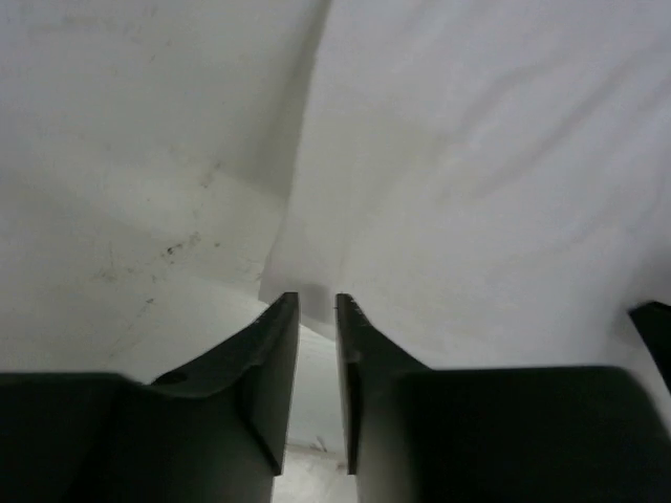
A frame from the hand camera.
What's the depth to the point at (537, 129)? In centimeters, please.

25.1 cm.

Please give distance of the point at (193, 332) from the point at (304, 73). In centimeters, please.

16.4 cm.

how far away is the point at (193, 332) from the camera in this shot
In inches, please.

9.9 in.

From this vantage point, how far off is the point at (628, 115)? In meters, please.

0.260 m.

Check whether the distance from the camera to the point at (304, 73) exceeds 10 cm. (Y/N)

Y.

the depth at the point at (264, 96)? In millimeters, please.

217 mm.

